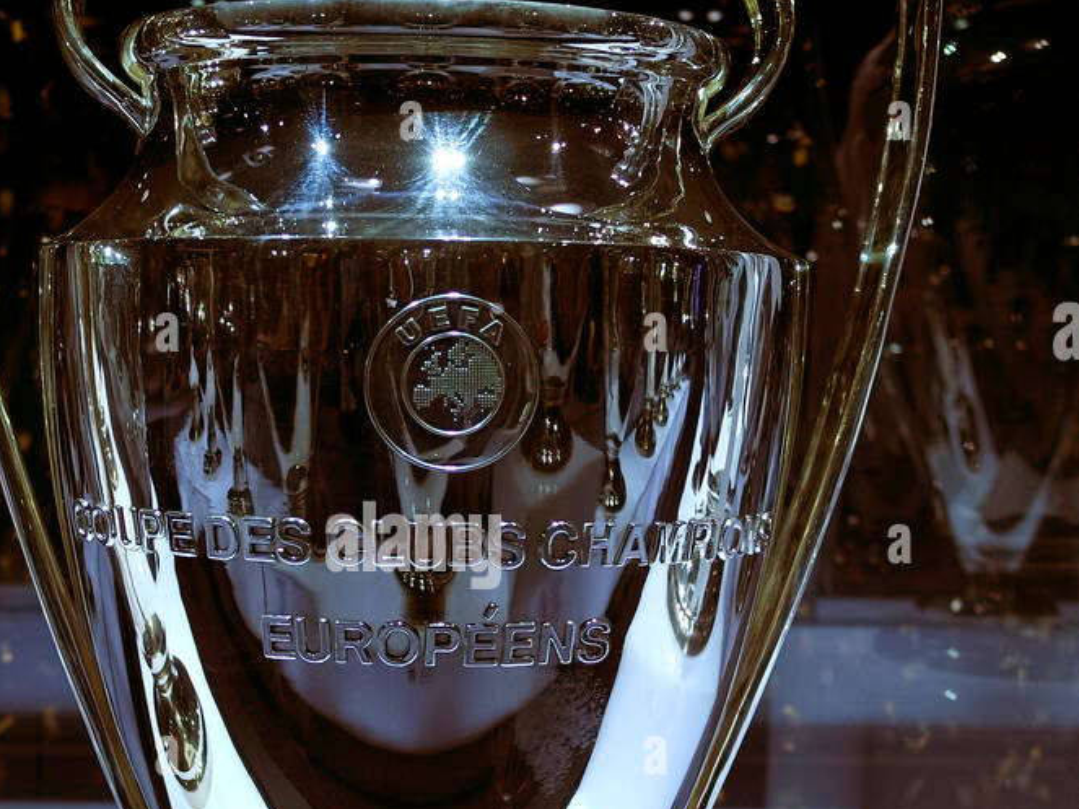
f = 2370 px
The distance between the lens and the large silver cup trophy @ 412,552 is 37 in.
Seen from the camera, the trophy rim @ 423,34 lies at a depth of 37 in.
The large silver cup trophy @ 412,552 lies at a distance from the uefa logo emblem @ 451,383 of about 3 in.
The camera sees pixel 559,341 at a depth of 36 in.
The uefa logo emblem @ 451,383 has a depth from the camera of 36 in.
